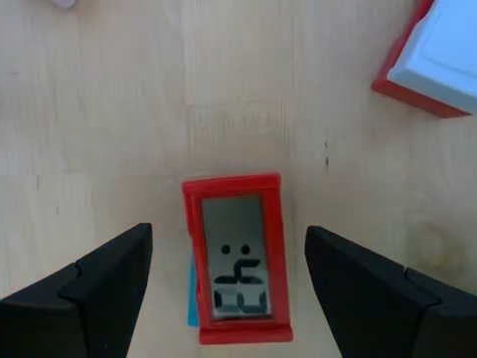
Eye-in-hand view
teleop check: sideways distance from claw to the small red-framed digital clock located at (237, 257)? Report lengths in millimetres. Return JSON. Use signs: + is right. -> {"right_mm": 4}
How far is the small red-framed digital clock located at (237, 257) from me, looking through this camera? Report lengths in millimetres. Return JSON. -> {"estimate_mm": 118}
